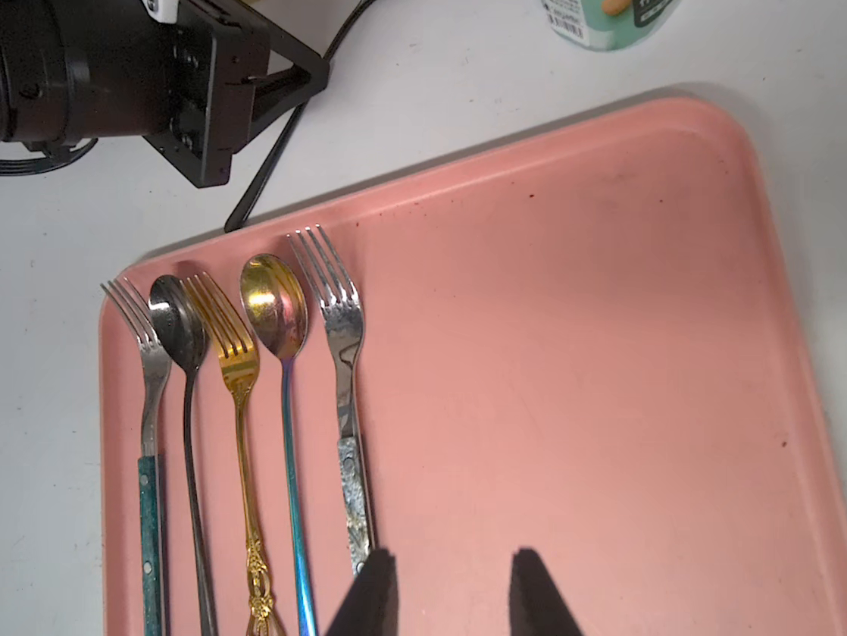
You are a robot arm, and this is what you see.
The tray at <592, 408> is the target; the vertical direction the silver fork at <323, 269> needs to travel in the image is down.
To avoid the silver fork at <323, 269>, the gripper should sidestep right.
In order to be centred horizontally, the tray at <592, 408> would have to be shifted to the left.
